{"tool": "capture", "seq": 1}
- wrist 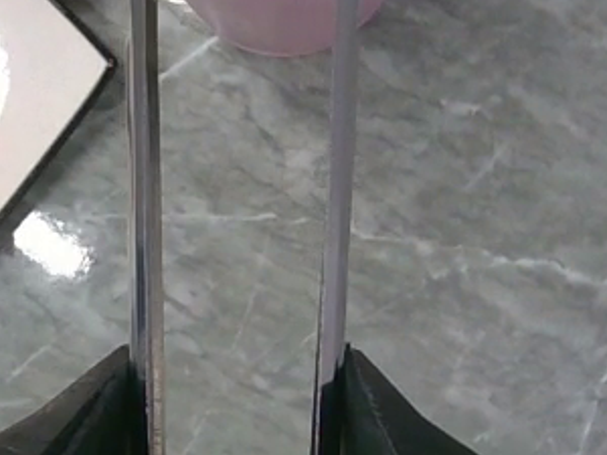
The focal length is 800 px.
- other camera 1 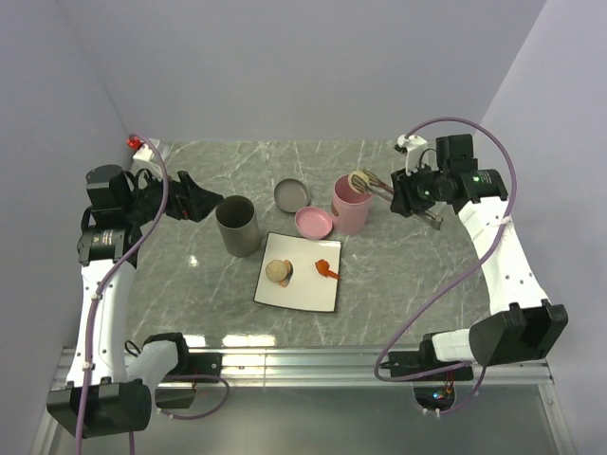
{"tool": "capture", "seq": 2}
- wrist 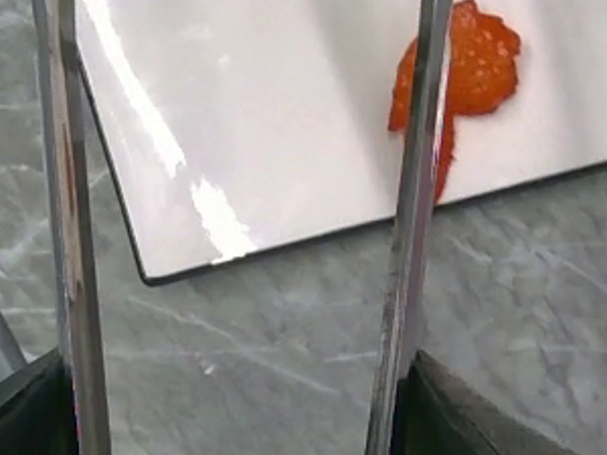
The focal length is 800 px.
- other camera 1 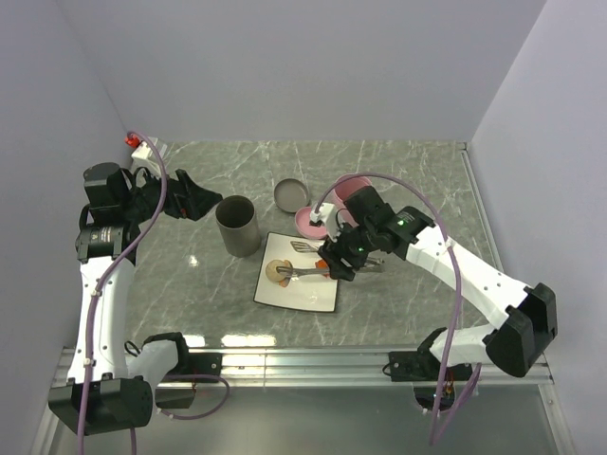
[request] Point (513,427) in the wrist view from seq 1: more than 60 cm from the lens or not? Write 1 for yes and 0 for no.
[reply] 0
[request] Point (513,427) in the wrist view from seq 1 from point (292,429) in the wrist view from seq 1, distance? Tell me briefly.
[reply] Best guess: 10.6 cm.
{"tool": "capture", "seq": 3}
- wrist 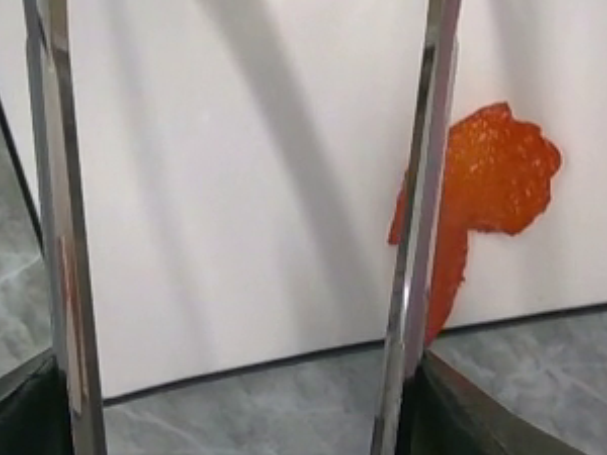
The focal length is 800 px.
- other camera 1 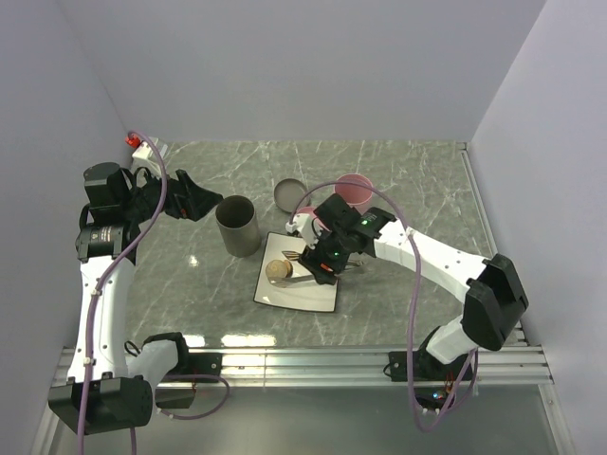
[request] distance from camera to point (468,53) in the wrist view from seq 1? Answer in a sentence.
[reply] The camera is 37.0 cm from point (468,53) in the wrist view from seq 1.
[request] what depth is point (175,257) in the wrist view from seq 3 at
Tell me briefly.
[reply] Approximately 23.9 cm.
